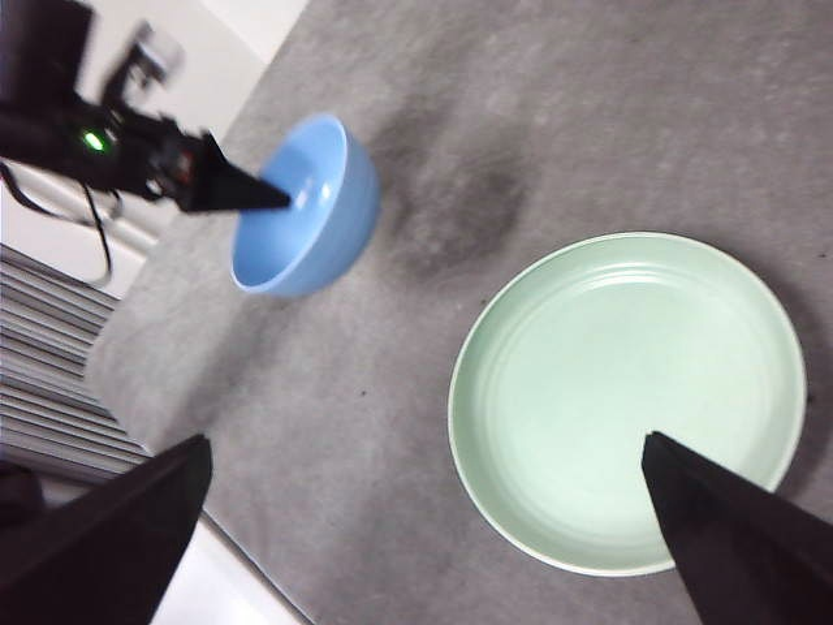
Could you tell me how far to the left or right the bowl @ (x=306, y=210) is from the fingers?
3.7 inches to the left.

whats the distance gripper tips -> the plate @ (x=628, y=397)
About 9.7 inches.

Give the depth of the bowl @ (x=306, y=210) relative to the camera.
About 18.0 inches.

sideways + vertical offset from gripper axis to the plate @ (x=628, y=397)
4.6 inches to the right / 3.9 inches down.

